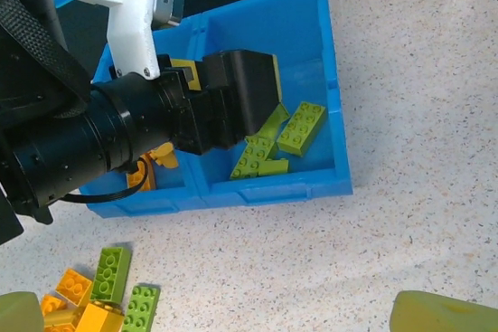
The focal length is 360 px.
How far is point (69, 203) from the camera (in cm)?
53.5
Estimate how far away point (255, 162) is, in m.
0.41
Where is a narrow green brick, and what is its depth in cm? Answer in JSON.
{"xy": [139, 317], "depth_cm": 38.6}
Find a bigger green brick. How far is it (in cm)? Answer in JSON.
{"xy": [111, 276], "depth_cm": 41.4}
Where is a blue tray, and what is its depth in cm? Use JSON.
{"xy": [286, 23], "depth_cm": 44.1}
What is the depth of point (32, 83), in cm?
17.3
